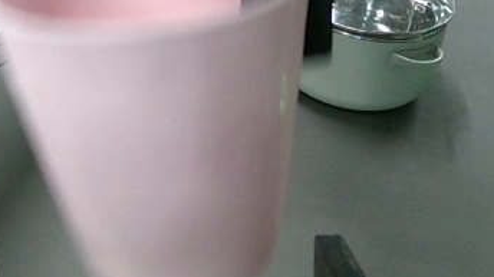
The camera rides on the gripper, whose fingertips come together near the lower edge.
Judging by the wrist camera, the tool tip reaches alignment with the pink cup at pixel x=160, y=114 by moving up.
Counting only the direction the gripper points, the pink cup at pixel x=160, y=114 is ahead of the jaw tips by 19mm.
